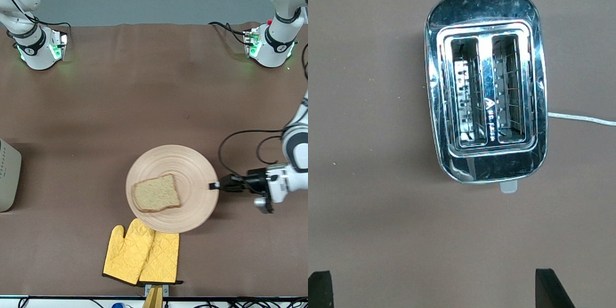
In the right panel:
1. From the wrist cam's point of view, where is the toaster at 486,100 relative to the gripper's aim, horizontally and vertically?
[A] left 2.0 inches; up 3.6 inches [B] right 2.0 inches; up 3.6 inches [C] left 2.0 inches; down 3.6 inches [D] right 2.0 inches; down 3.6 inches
B
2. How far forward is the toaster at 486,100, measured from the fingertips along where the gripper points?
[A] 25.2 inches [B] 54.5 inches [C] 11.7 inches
C
